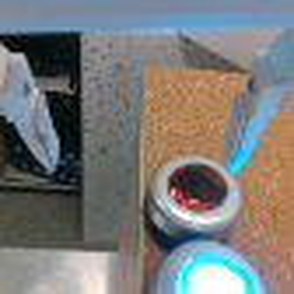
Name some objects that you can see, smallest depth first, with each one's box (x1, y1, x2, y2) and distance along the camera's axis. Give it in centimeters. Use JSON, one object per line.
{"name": "glowing blue light", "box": [175, 252, 256, 294], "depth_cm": 20.9}
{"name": "silver jar", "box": [147, 242, 266, 294], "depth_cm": 21.1}
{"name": "silver jar", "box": [144, 154, 242, 242], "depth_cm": 25.3}
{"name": "black keyboard", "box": [10, 94, 80, 189], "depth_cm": 176.9}

